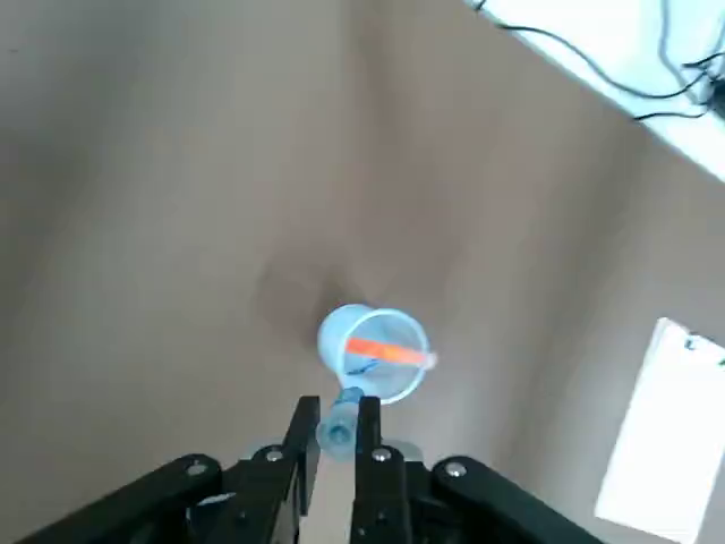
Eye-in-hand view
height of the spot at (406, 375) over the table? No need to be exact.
8 cm
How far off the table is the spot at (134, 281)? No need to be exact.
0 cm
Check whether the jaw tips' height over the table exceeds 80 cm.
no
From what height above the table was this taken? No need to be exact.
48 cm
